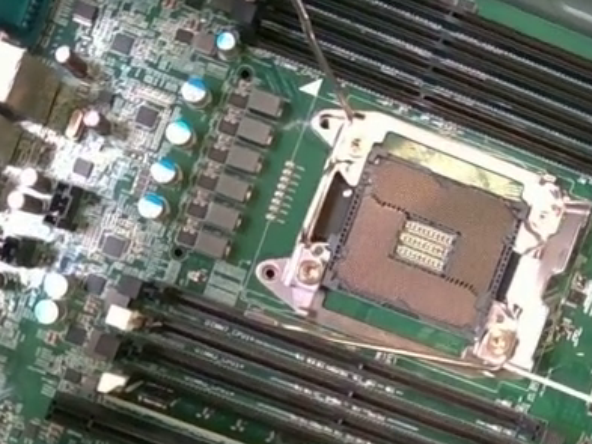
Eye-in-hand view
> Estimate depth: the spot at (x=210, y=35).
8.4 in
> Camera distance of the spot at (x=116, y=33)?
8.5 in
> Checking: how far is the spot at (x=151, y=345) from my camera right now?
7.9 in
